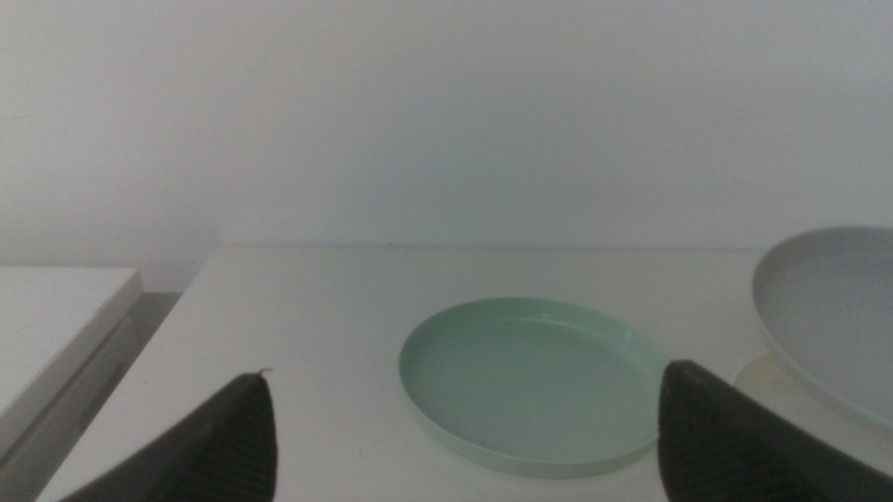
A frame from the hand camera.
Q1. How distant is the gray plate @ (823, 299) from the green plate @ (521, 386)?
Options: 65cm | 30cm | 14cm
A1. 30cm

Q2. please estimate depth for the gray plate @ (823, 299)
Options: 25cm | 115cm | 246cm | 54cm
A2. 54cm

